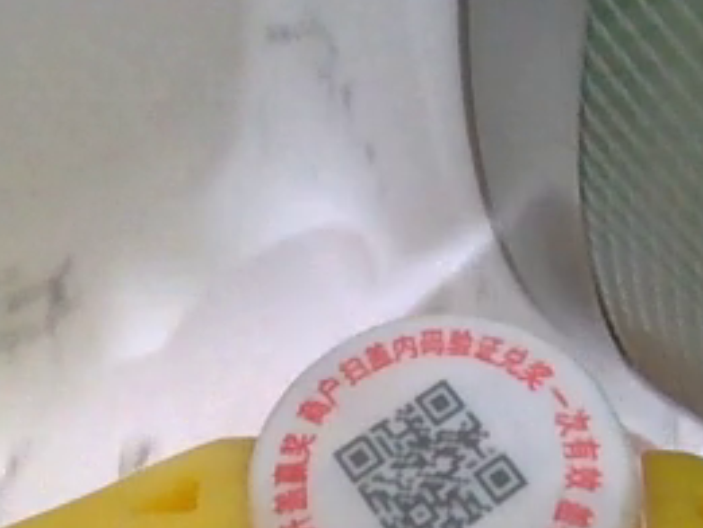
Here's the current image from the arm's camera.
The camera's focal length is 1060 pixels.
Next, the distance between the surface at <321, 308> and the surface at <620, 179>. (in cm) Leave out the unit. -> 3.8
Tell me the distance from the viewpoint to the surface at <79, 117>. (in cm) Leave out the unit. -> 9.1
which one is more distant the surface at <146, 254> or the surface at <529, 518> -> surface at <146, 254>
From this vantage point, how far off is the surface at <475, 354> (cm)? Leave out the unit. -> 8.4
